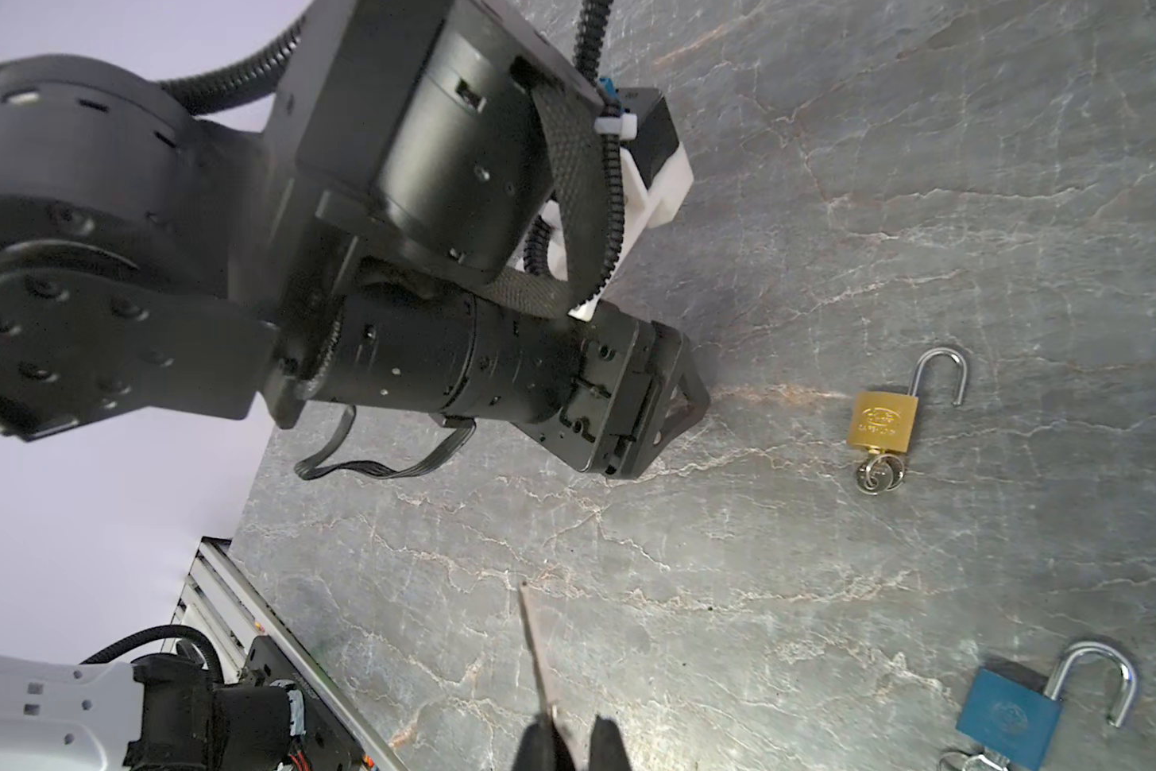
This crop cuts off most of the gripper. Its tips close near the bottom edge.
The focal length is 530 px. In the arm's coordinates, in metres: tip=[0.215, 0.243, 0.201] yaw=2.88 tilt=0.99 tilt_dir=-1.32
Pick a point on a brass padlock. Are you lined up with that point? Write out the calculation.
Brass padlock: at (883, 424)
Where the gripper would land, going straight down: (816, 692)
Gap right in the image ≈ 0.047 m
Gap up in the image ≈ 0.105 m
Image right, in the arm's axes = (cos(yaw), sin(yaw)) = (cos(2.88), sin(2.88)) = (-0.966, 0.259)
Image up, in the arm's axes = (-sin(yaw), cos(yaw)) = (-0.259, -0.966)
Move = gap right × image right + gap up × image up = 0.047 × (-0.966, 0.259) + 0.105 × (-0.259, -0.966) = (-0.073, -0.089) m
New position = tip + move = (0.215, 0.243) + (-0.073, -0.089) = (0.142, 0.154) m
Length of the move = √((-0.073)² + (-0.089)²) = 0.115 m
Lined up (within 0.02 m)? 0.115 ≥ 0.02, so no
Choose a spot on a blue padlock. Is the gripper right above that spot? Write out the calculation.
Blue padlock: at (1010, 715)
Where the gripper would land, going straight down: (816, 692)
Gap right in the image ≈ 0.068 m
Gap up in the image ≈ -0.005 m
Image right, in the arm's axes = (cos(yaw), sin(yaw)) = (cos(2.88), sin(2.88)) = (-0.966, 0.259)
Image up, in the arm's axes = (-sin(yaw), cos(yaw)) = (-0.259, -0.966)
Move = gap right × image right + gap up × image up = 0.068 × (-0.966, 0.259) + (-0.005) × (-0.259, -0.966) = (-0.064, 0.022) m
New position = tip + move = (0.215, 0.243) + (-0.064, 0.022) = (0.151, 0.265) m
Length of the move = √((-0.064)² + 0.022²) = 0.068 m
Lined up (within 0.02 m)? 0.068 ≥ 0.02, so no
